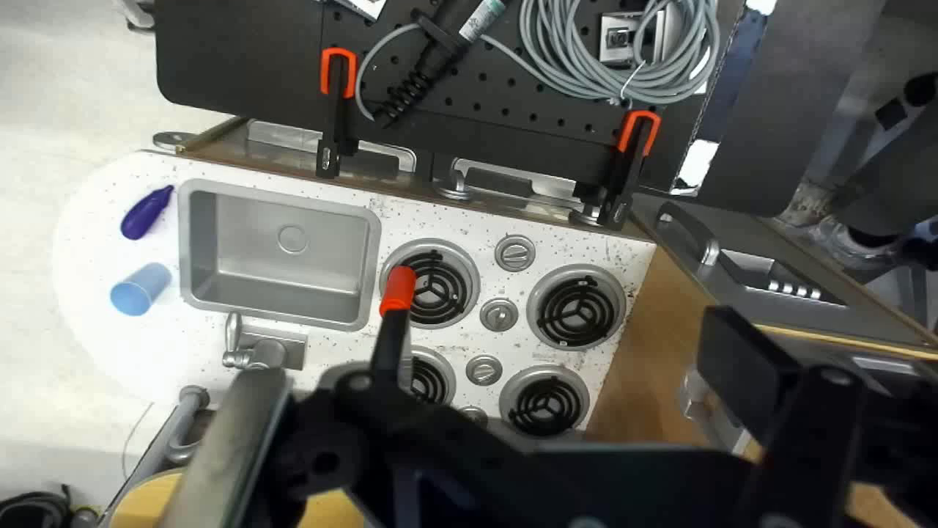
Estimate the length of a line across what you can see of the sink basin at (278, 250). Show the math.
Physical size ≈ 25.6 cm
Edge pixels: (179, 240), (375, 270)
Size in the image = √((375 - 179)² + (270 - 240)²) = 198 px
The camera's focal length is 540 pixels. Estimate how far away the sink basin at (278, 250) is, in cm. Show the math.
Depth = focal length · physical size / size in the image = 540 · 25.6 / 198 = 69.8 cm
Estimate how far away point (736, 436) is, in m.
0.515
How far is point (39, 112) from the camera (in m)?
1.161
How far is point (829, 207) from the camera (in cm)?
101.0
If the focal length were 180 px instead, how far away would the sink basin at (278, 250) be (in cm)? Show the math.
Depth = focal length · physical size / size in the image = 180 · 25.6 / 198 = 23.3 cm
